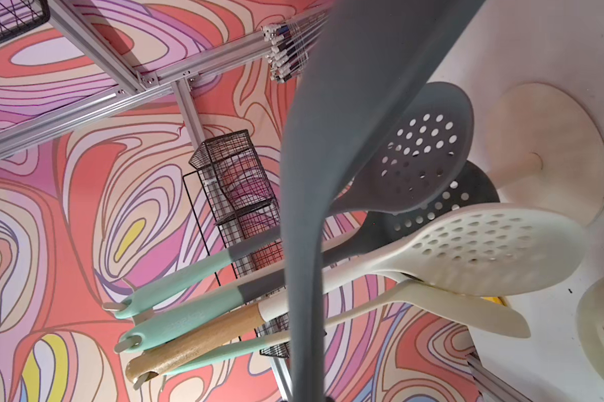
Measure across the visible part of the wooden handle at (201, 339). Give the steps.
True size ~ 11.9 cm
Opposite edges: (126, 375), (259, 313)
Size in the image = sqrt((259 - 126)**2 + (375 - 313)**2) = 147 px
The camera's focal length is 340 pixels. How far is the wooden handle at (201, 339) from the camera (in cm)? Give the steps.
Depth = focal length * true size / size in the image = 340 * 11.9 / 147 = 27.5 cm
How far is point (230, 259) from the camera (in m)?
0.280
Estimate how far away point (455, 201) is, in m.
0.272
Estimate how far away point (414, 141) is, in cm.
27.8
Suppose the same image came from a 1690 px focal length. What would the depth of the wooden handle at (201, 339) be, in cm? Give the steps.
Depth = focal length * true size / size in the image = 1690 * 11.9 / 147 = 136.8 cm
